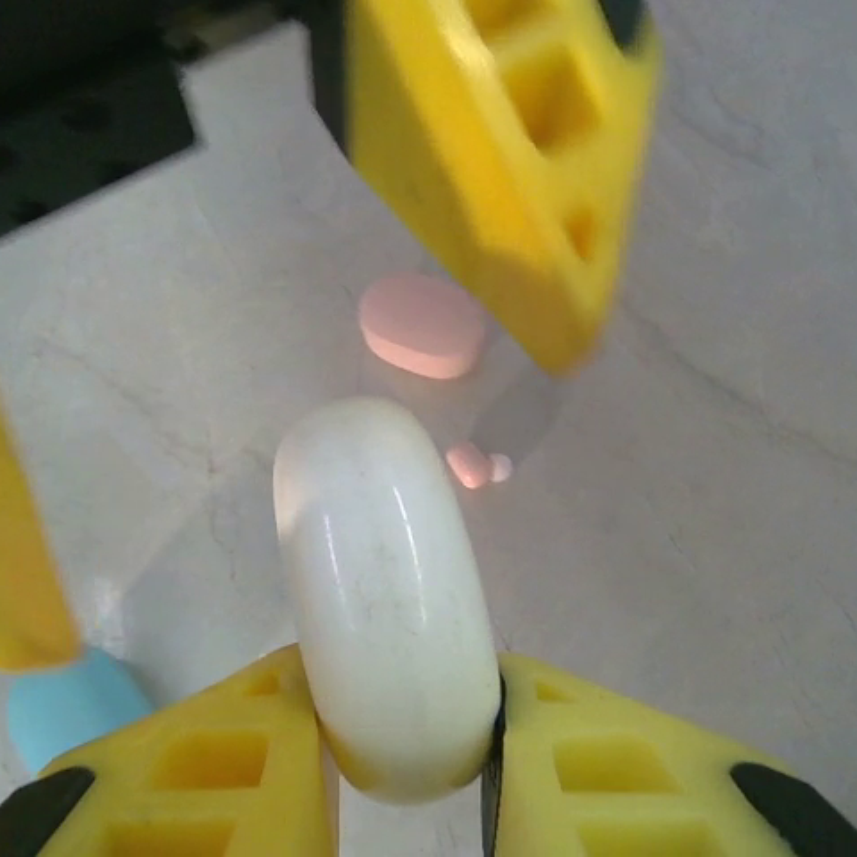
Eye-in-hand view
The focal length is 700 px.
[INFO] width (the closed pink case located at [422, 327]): 59mm
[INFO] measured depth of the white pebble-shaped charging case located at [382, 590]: 66mm
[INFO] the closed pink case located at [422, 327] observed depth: 311mm
